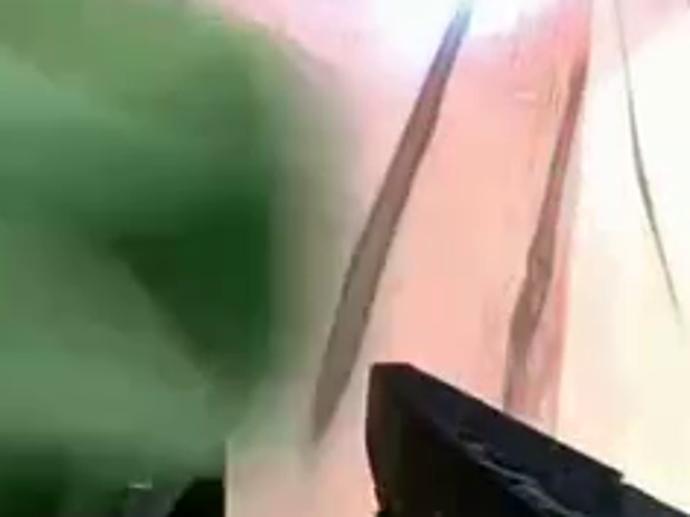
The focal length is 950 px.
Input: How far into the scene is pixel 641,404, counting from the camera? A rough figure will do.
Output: Somewhere near 7 inches.
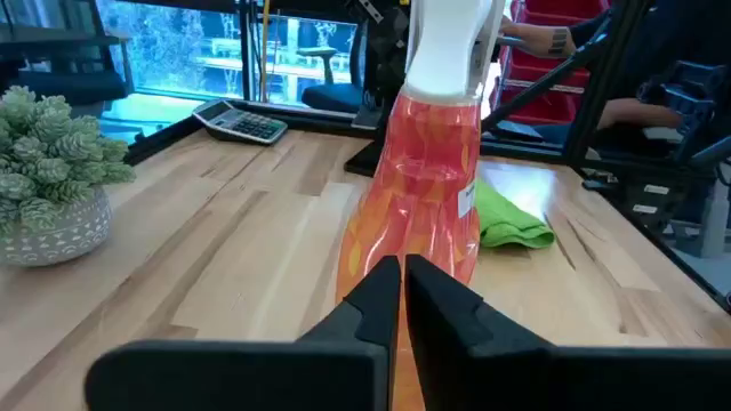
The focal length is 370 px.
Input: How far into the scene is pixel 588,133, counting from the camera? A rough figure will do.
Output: Somewhere near 28 inches.
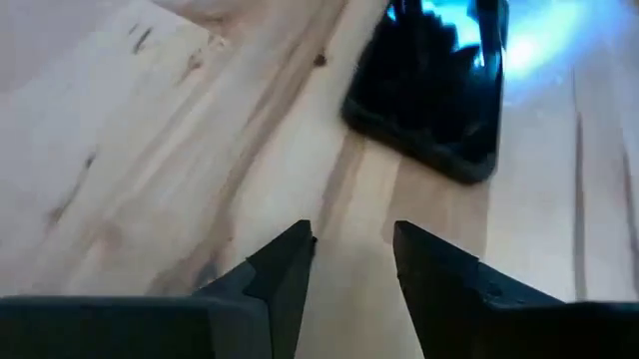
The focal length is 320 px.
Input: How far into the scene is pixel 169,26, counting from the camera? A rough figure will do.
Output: Somewhere near 5 inches.
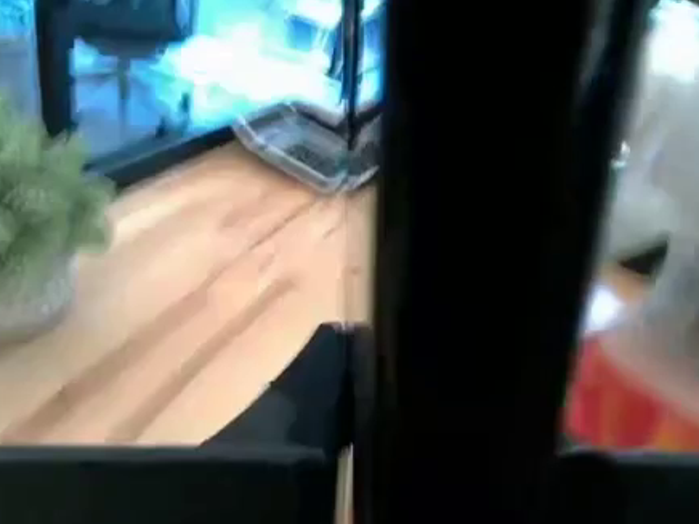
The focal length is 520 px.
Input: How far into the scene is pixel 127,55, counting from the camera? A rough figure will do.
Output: Somewhere near 91 inches.
